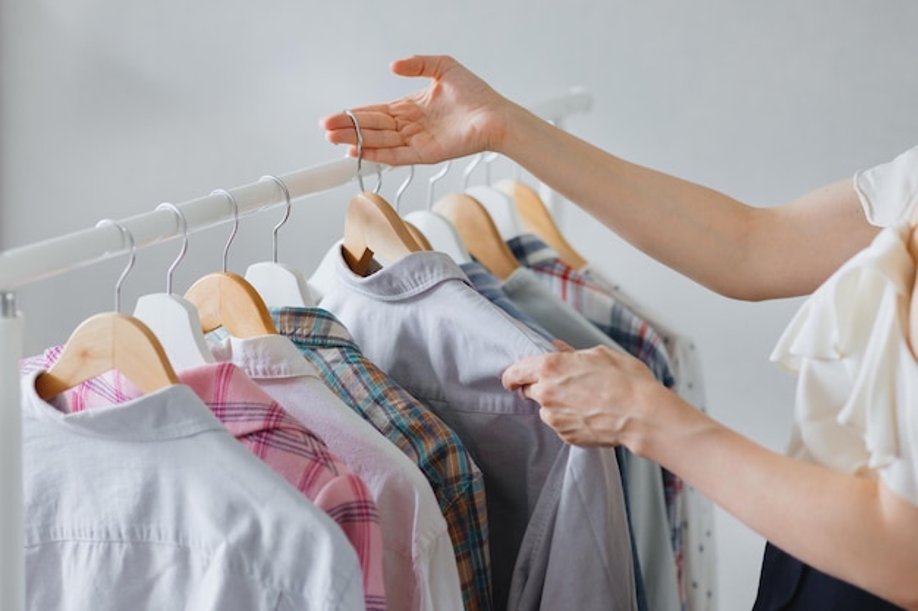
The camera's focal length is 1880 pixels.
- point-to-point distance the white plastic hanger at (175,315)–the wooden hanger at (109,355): 0.1m
